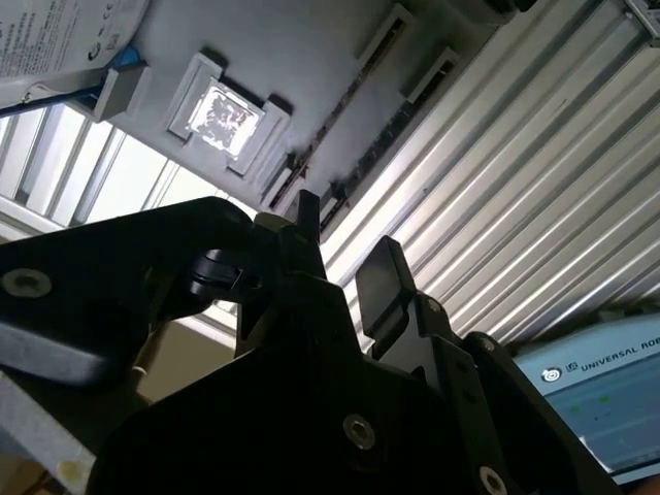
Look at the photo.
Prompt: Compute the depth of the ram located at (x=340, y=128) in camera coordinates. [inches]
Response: Somewhere near 10.4 in.

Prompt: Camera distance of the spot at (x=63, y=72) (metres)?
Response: Somewhere near 0.186 m.

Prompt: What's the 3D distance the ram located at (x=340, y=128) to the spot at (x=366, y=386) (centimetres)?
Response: That's roughly 21.6 cm.

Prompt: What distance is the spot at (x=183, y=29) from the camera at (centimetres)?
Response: Around 23.4 cm.

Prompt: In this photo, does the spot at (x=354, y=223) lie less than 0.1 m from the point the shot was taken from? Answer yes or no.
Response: No.

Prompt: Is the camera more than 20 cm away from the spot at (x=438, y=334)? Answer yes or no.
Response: No.

